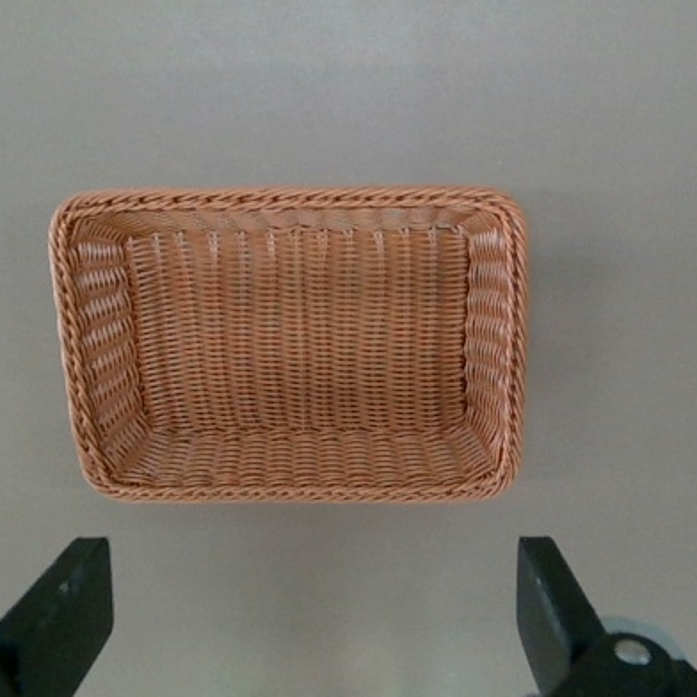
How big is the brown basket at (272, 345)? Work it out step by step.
Physical span ~ 33.7 cm
Edge pixels: (62, 347), (522, 343)
Apparent span = sqrt((522 - 62)**2 + (347 - 343)**2) = 460 px
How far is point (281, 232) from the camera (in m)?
0.54
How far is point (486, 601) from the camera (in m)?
0.61
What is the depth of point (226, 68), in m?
0.52
